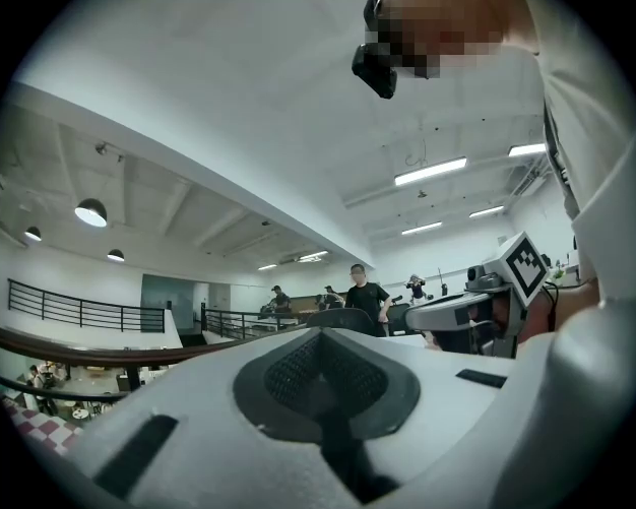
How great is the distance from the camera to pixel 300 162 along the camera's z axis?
87.02 inches

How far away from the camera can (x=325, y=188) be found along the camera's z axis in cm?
294.2

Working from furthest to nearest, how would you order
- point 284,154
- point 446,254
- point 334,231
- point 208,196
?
point 446,254
point 208,196
point 334,231
point 284,154

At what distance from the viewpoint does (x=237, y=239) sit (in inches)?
224.30

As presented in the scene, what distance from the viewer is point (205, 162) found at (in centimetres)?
88.9

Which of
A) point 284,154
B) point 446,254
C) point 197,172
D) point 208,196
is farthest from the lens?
point 446,254

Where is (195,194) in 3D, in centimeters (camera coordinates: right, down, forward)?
(-302.9, -147.7, 312.2)

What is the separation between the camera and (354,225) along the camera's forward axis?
4.319 metres

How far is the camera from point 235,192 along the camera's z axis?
1.197m

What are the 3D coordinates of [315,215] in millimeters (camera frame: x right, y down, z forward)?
(-39, -583, 2293)

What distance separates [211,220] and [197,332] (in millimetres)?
5116

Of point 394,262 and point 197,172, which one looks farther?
point 394,262

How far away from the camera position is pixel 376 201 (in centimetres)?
406.9

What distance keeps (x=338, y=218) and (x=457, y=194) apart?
158.04 inches

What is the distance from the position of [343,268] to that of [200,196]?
548.4 cm

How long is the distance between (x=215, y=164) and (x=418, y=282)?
561.8 cm

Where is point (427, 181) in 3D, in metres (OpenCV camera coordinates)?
(2.675, -1.801, 3.123)

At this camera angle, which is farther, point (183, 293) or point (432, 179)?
point (183, 293)

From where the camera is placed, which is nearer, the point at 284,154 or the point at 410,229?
the point at 284,154

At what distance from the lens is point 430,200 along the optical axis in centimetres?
402.7

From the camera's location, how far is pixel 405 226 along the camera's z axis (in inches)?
211.25

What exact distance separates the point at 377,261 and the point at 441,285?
104.87 inches

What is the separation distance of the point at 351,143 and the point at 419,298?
4704 mm
